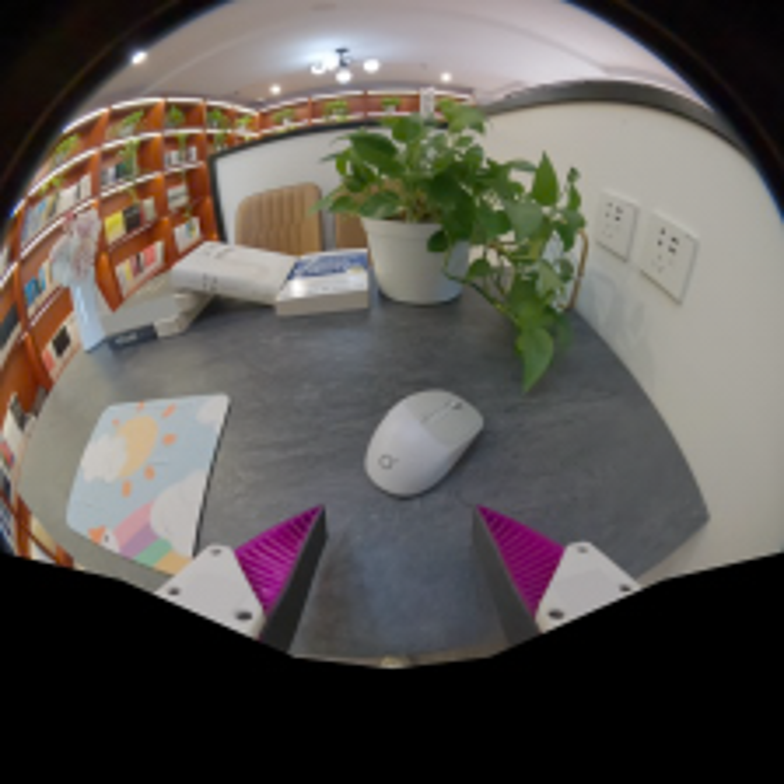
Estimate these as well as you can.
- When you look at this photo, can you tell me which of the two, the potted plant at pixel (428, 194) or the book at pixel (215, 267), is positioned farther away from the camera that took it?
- the book
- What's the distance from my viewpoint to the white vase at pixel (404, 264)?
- roughly 39 centimetres
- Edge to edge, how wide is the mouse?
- roughly 6 centimetres
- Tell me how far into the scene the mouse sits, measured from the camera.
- roughly 22 centimetres
